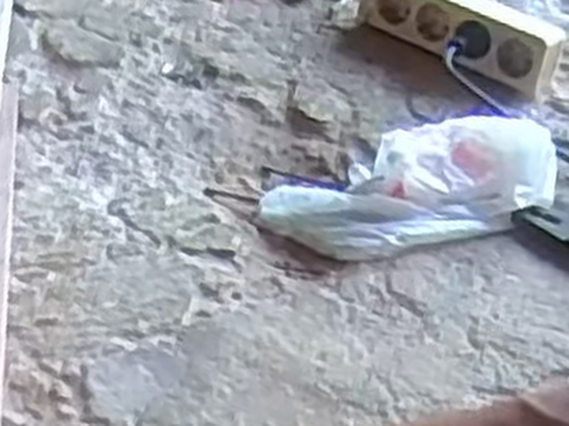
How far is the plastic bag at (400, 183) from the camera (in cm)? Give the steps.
Edges: (256, 223), (557, 157)
Real size ≈ 23.4 cm
Size in the image = √((557 - 256)² + (223 - 157)²) = 308 px
Focal length ≈ 1080 px
Distance from the camera = focal length · real size / size in the image = 1080 · 23.4 / 308 = 82.1 cm
